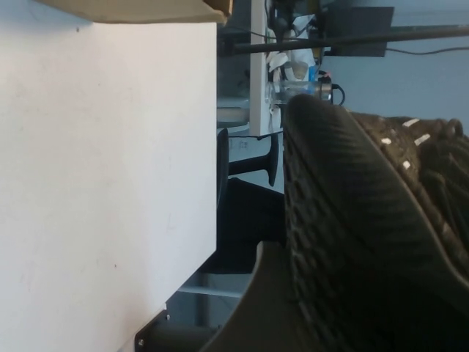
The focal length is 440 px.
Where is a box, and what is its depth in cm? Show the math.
Location: (105, 11)
Endpoints: (67, 11), (231, 11)
Size in pixels = 231 − 67 = 164 px
Physical size ≈ 13.1 cm
Depth = focal length × physical size ÷ size in pixels = 440 × 13.1 ÷ 164 = 35.1 cm
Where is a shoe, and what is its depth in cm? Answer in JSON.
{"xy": [377, 186], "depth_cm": 9.0}
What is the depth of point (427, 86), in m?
2.378
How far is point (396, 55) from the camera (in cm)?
239.3
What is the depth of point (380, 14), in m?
1.928
